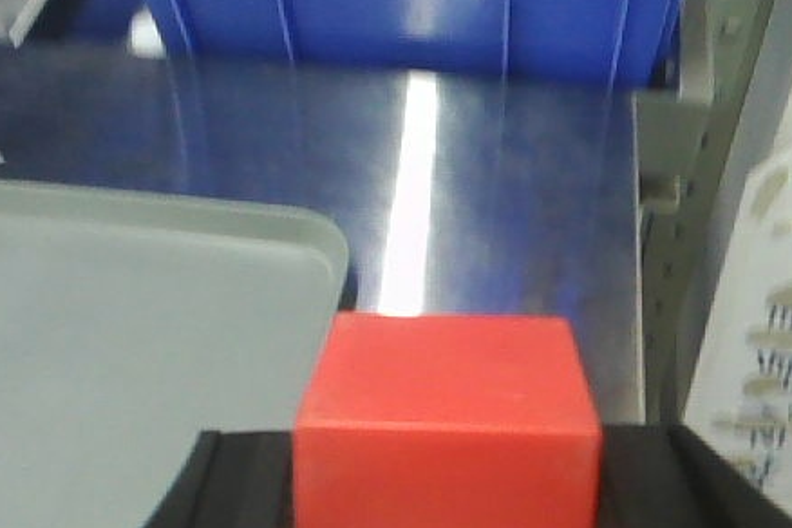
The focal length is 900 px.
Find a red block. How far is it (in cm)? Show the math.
Position in the image: (447, 447)
Edge pixels: (296, 487), (596, 502)
Apparent size = √((596 - 296)² + (502 - 487)²) = 300 px
True size ≈ 3.4 cm
Distance = focal length · true size / apparent size = 900 · 3.4 / 300 = 10.2 cm
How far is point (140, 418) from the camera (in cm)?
36.3
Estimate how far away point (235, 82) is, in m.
0.531
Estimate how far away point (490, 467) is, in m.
0.100
